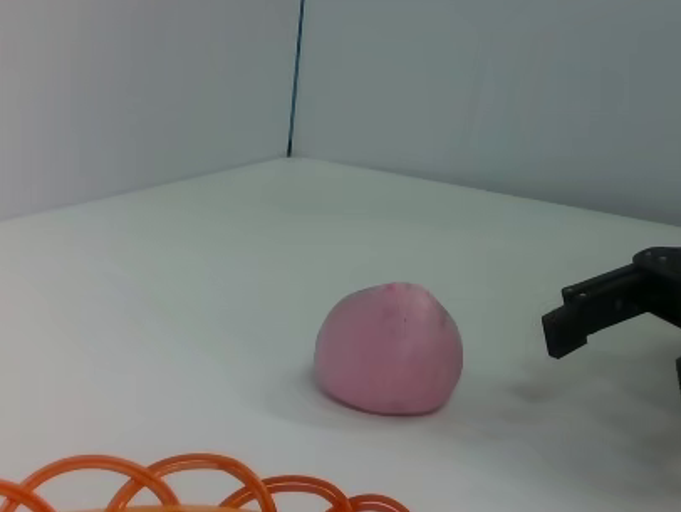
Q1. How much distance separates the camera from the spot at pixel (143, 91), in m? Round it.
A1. ~0.72 metres

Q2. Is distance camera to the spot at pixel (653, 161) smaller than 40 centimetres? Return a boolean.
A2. false

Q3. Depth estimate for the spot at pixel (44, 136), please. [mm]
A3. ~644 millimetres

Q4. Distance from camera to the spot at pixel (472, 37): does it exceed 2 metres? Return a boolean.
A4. false

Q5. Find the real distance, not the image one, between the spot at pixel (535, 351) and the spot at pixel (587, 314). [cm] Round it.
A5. ~8 centimetres

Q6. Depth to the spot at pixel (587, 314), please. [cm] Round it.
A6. ~43 centimetres

